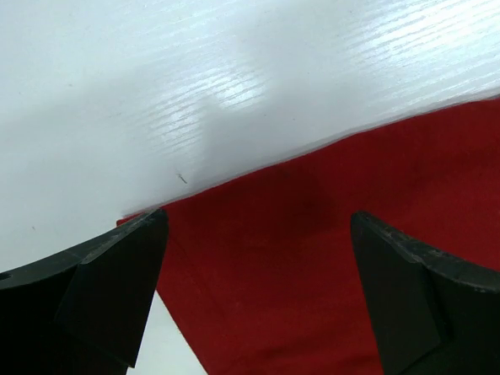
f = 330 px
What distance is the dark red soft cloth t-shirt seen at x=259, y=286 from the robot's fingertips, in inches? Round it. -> 2 inches
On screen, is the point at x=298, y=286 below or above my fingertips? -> below
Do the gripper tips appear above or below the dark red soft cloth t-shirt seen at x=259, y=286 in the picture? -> above
